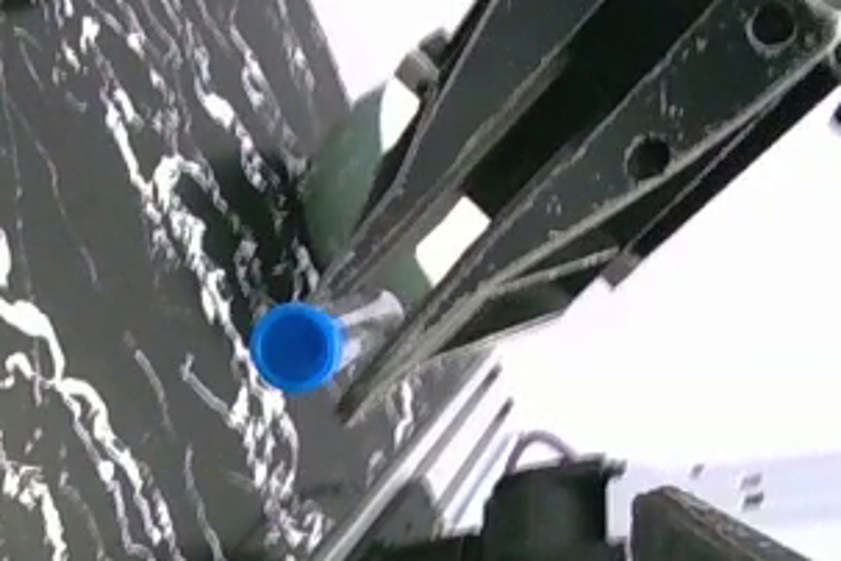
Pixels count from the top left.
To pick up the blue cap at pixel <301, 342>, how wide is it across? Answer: Just about 1.4 centimeters.
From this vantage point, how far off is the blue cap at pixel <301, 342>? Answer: It's 16.4 centimeters away.
